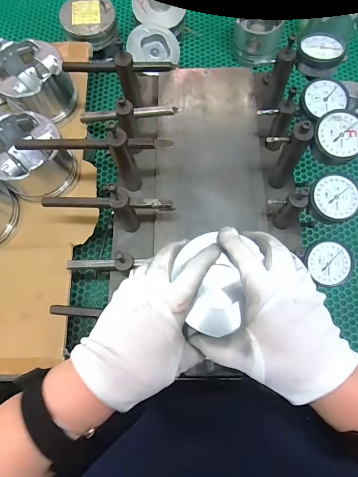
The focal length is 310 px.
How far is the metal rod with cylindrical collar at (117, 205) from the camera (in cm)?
38.3
